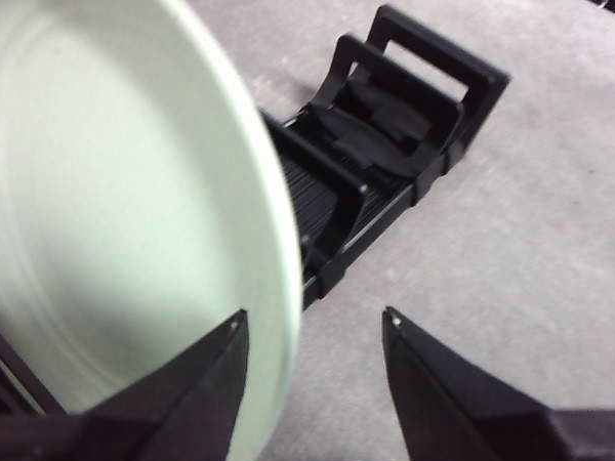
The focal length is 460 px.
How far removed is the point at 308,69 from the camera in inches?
17.31

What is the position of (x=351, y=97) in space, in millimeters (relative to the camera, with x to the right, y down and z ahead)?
(35, -108, 378)

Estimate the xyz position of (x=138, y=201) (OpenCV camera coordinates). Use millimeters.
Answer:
(-63, -11, 174)

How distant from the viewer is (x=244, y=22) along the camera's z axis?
469 millimetres

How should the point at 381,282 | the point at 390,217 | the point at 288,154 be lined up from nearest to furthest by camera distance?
1. the point at 288,154
2. the point at 381,282
3. the point at 390,217

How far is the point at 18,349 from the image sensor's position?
0.21 meters

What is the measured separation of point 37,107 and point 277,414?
0.487 ft

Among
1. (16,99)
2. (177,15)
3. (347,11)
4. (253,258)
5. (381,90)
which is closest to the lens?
(177,15)

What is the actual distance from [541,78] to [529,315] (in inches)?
12.32

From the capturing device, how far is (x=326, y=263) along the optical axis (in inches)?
11.00

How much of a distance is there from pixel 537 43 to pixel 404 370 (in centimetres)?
57.2

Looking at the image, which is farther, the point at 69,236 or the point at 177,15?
the point at 69,236

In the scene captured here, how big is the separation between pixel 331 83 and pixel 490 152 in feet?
0.52

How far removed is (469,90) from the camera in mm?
350

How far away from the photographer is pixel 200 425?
0.09 meters

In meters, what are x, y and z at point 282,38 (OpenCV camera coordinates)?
(-0.025, -0.191, 0.463)

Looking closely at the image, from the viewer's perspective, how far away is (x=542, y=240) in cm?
35.6

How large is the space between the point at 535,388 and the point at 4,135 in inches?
12.09

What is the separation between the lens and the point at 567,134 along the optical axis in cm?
44.8

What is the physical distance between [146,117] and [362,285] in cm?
18.5

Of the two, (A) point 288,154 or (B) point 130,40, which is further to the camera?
(A) point 288,154

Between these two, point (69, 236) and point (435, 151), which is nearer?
point (69, 236)

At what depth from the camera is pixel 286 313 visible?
127mm
